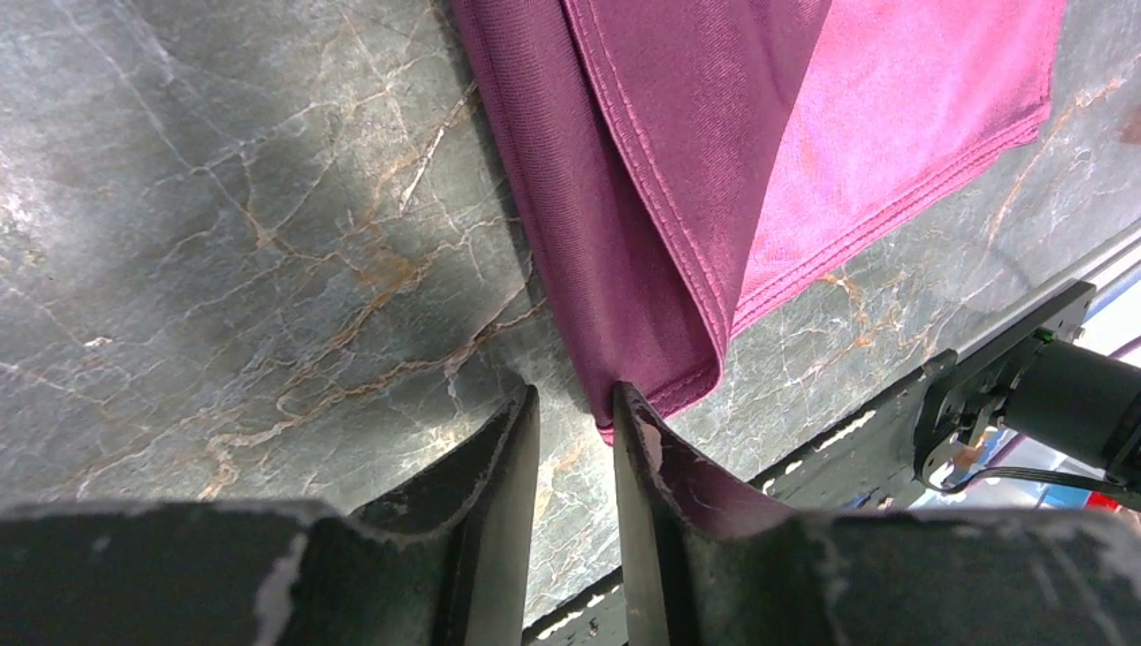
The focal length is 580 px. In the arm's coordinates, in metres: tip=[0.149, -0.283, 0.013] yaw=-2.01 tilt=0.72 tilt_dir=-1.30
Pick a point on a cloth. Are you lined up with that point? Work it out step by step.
Cloth: at (731, 133)
Where the gripper would land if lowered straight down: (554, 383)
Error right in the image ~ 0.047 m
Error up in the image ~ 0.062 m
Image right, in the arm's axes = (cos(yaw), sin(yaw)) = (cos(-2.01), sin(-2.01)) = (-0.425, -0.905)
Image up, in the arm's axes = (-sin(yaw), cos(yaw)) = (0.905, -0.425)
Move = error right * image right + error up * image up = 0.047 * (-0.425, -0.905) + 0.062 * (0.905, -0.425) = (0.036, -0.069) m
Target = tip + move = (0.149, -0.283) + (0.036, -0.069) = (0.185, -0.352) m
Distance to move = sqrt(0.036**2 + (-0.069)**2) = 0.078 m
Lined up (within 0.02 m)? 0.078 >= 0.02, so no
